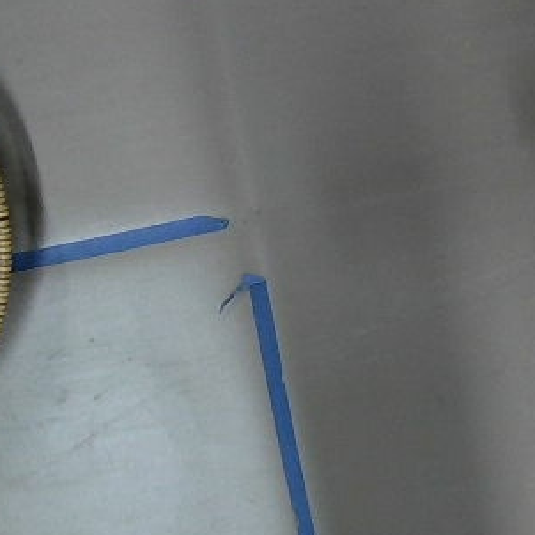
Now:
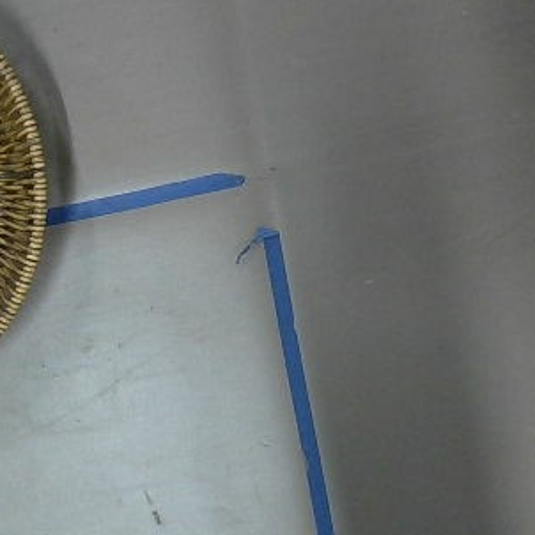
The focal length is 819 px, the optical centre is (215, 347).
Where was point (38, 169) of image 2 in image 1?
[0, 218]
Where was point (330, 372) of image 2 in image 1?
[320, 426]
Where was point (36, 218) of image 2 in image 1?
[0, 267]
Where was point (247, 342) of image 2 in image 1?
[231, 395]
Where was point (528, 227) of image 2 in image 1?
[534, 274]
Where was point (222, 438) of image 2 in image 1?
[205, 494]
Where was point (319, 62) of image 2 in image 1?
[309, 96]
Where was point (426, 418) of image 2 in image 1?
[421, 474]
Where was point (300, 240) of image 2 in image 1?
[288, 287]
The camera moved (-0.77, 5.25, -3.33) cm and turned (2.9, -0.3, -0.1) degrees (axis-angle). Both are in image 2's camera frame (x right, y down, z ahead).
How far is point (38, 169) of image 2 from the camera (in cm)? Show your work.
Same point in image 1: (0, 218)
Lens distortion: small
Corrected for the turn = (0, 218) rotated by (-2.9, 0.3, 0.1) degrees = (6, 260)
Disparity in y = 260 - 169 = 91 px
Pixels from centre = 260 - 347 = -87 px
Depth = (focal length * move down - pixels from centre * move ahead) / disparity = (819 * 5.25 - (-87) * (-3.33)) / 91 = (4299.75 - 289.71) / 91 = 4010.04 / 91 = 44.1 cm
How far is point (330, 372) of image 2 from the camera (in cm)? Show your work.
Same point in image 1: (320, 426)
Lens distortion: small
Corrected for the turn = (320, 426) rotated by (-2.9, 0.3, 0.1) degrees = (325, 468)
Disparity in y = 468 - 372 = 96 px
Pixels from centre = 468 - 347 = 121 px
Depth = (focal length * move down - pixels from centre * move ahead) / disparity = (819 * 5.25 - 121 * (-3.33)) / 96 = (4299.75 - (-402.93)) / 96 = 4702.68 / 96 = 49.0 cm
